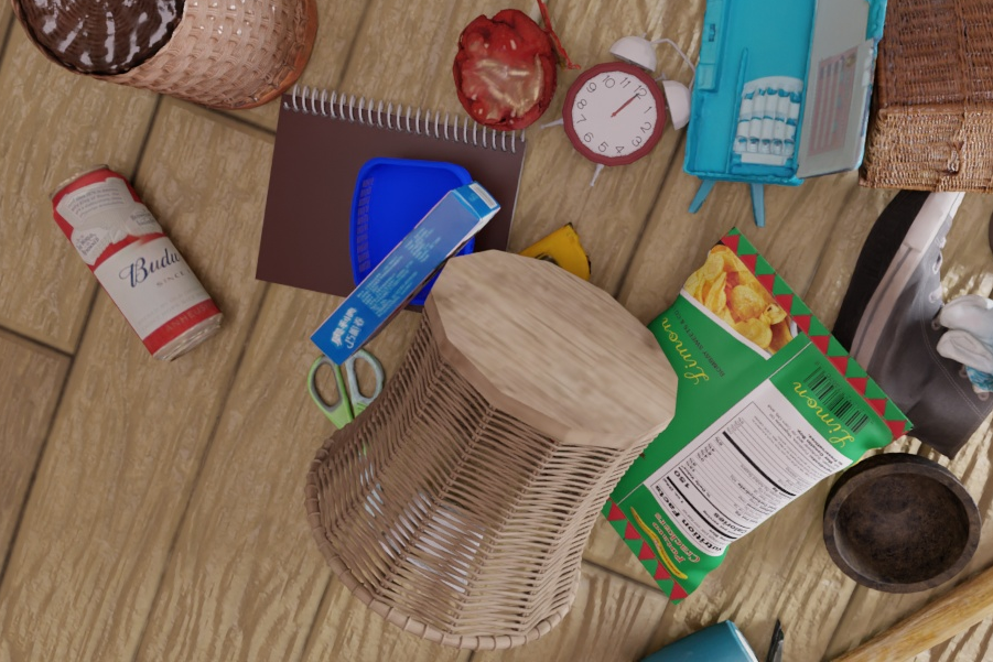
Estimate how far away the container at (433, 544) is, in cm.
84.0
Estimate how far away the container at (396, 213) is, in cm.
81.8
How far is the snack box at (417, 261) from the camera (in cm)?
74.8
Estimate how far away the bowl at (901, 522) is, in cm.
83.3
